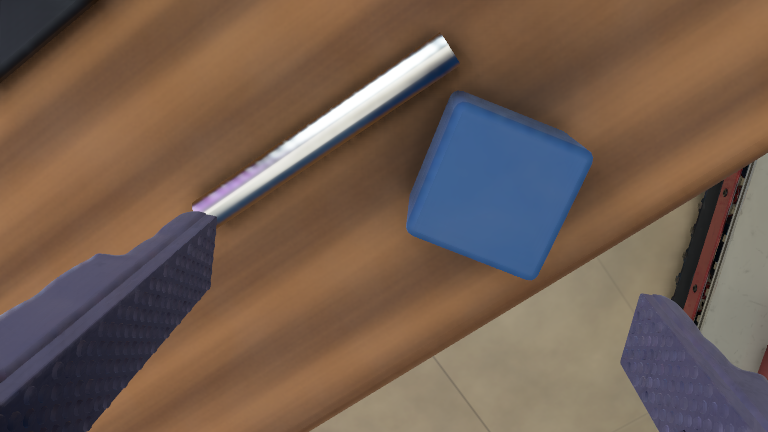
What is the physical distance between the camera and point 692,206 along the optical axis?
1099mm

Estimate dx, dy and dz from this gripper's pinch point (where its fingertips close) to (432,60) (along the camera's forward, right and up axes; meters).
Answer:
(0.063, 0.008, 0.085)

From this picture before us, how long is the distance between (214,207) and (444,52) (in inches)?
4.63

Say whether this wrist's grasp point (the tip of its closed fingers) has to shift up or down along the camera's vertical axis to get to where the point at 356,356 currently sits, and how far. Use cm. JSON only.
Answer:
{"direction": "down", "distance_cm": 4.5}

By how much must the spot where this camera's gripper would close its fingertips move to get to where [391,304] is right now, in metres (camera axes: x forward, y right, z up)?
(0.109, -0.008, -0.019)

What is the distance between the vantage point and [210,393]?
33.5 cm

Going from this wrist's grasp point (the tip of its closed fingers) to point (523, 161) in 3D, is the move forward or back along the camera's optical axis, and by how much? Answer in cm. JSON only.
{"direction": "forward", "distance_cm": 3.5}

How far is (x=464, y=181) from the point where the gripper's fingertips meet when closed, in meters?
0.06

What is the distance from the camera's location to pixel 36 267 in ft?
1.06

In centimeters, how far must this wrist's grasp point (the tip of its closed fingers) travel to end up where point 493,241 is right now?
5.4

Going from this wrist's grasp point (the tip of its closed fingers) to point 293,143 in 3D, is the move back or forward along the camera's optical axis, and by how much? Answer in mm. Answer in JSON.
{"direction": "forward", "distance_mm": 77}

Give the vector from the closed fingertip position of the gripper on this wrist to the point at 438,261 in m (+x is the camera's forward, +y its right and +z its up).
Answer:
(0.102, 0.014, 0.002)

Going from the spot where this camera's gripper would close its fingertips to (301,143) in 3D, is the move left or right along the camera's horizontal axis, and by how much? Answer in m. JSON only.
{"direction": "left", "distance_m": 0.046}

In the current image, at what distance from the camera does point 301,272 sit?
31.5 centimetres

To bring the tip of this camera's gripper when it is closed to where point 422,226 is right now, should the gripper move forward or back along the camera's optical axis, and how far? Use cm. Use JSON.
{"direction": "forward", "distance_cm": 4.4}

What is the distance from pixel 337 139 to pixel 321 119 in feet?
0.04

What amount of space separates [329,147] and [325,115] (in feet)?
0.04

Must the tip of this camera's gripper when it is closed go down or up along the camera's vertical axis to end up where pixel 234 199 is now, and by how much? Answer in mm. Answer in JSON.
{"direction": "up", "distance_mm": 30}

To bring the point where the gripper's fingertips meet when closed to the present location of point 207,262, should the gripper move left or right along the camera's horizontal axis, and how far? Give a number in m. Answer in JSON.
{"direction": "left", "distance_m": 0.063}

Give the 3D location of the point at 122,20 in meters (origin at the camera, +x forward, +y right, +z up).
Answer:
(0.289, -0.112, 0.084)
